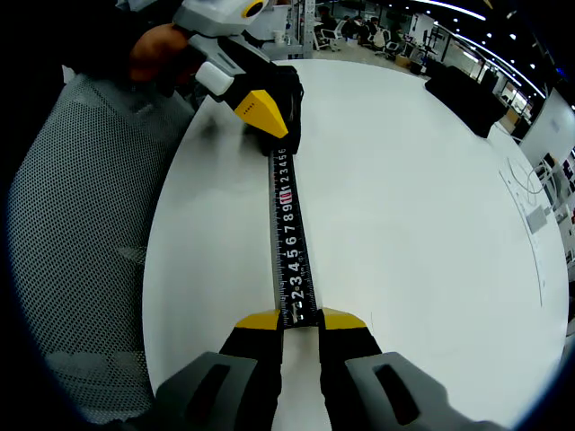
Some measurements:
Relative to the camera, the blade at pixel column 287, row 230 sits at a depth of 6 in.
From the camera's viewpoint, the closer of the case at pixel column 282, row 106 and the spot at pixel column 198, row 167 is the case at pixel column 282, row 106.
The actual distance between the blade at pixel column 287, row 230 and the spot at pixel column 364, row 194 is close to 3 in.
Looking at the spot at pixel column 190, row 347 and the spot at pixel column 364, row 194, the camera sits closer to the spot at pixel column 190, row 347.
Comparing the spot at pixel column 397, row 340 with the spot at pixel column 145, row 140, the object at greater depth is the spot at pixel column 145, row 140.
